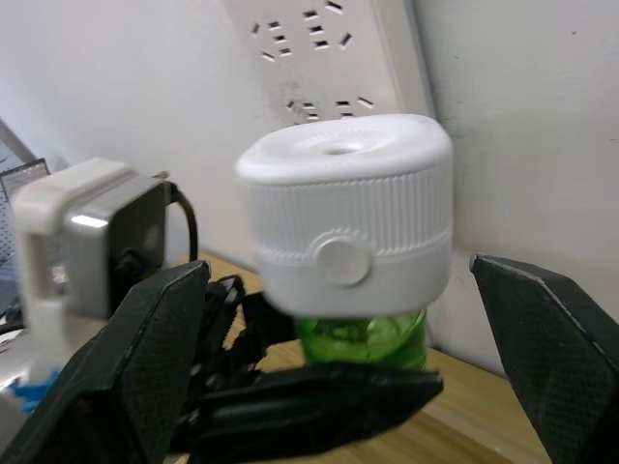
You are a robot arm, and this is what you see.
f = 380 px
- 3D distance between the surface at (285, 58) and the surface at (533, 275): 15 cm.
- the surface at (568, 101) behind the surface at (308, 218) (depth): 6 cm.
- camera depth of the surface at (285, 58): 18 cm.
